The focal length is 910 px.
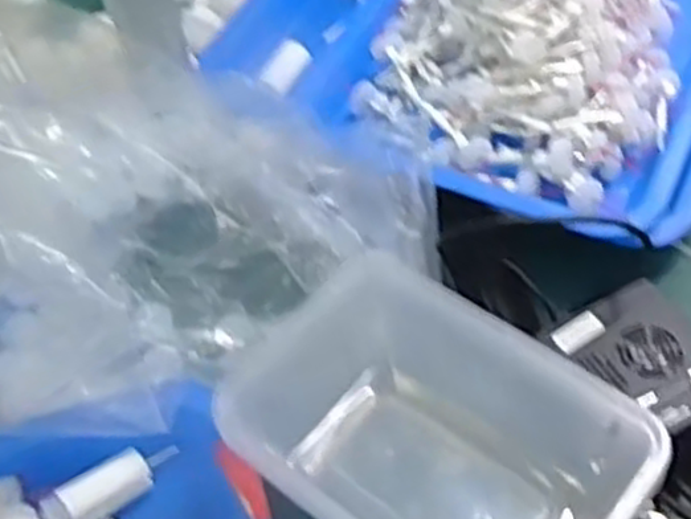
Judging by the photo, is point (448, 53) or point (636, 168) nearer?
point (636, 168)

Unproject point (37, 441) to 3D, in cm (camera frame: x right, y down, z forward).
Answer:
(-14.2, 8.4, 42.8)

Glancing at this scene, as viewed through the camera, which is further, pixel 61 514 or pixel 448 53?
pixel 448 53

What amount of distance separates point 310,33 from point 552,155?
215 mm

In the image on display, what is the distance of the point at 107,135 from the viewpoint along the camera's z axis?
53.3 cm

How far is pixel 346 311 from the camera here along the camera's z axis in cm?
44.8

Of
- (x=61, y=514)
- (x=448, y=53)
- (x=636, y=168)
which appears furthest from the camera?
(x=448, y=53)

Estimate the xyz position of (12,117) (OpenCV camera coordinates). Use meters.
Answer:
(-0.171, -0.073, 0.479)

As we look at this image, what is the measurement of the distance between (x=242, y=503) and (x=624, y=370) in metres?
0.186

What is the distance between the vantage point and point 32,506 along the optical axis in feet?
1.364

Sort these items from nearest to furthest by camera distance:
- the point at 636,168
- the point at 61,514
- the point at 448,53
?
the point at 61,514
the point at 636,168
the point at 448,53

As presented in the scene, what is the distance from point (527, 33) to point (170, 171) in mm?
222

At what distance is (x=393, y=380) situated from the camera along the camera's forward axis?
1.554 ft

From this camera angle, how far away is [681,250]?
518mm

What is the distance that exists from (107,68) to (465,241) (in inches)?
11.29

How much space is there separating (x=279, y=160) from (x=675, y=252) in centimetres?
23.3

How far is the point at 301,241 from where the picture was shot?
1.705 ft

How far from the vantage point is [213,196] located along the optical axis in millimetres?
544

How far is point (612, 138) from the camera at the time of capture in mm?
509

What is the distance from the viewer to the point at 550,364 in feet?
1.346

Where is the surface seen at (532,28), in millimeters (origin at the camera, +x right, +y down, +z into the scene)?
(107, -131, 516)

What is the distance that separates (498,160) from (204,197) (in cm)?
17.3
